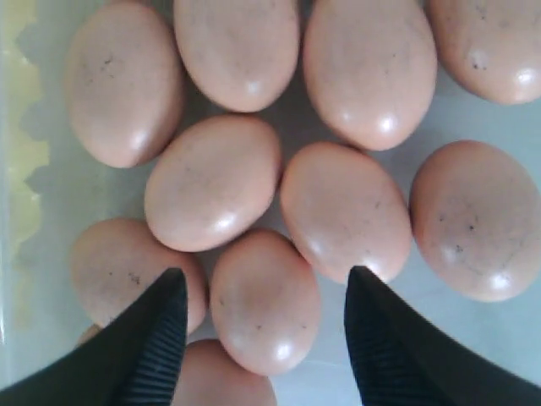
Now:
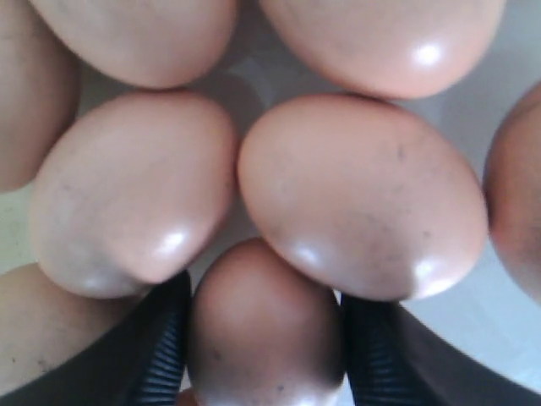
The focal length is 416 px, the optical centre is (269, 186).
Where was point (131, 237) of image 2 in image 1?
[221, 198]
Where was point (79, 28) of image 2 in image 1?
[217, 72]
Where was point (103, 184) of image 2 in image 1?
[210, 164]
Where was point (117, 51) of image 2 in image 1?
[235, 88]
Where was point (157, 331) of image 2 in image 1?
on the gripper
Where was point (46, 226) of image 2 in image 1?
[167, 184]
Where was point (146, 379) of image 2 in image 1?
on the gripper
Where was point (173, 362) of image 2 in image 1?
on the gripper
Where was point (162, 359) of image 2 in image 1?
on the gripper
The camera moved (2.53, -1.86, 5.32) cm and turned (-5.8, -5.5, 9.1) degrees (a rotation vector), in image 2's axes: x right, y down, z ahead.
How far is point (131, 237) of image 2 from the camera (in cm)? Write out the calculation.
Same point in image 1: (221, 198)
Lens distortion: small
With the camera's turn undone = (221, 198) rotated by (5.8, 5.5, -9.1) degrees = (260, 160)
Disparity in x = 260 - 131 = 129 px
Pixels from centre = 260 - 269 = -9 px
Depth = (focal length * move right - pixels from centre * move ahead) / disparity = (416 * 2.53 - (-9) * 5.32) / 129 = (1052.48 - (-47.88)) / 129 = 1100.36 / 129 = 8.5 cm
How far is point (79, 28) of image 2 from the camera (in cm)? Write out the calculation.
Same point in image 1: (217, 72)
Lens distortion: small
With the camera's turn undone = (217, 72) rotated by (5.8, 5.5, -9.1) degrees = (235, 34)
Disparity in x = 235 - 79 = 156 px
Pixels from centre = 235 - 269 = -34 px
Depth = (focal length * move right - pixels from centre * move ahead) / disparity = (416 * 2.53 - (-34) * 5.32) / 156 = (1052.48 - (-180.88)) / 156 = 1233.36 / 156 = 7.9 cm
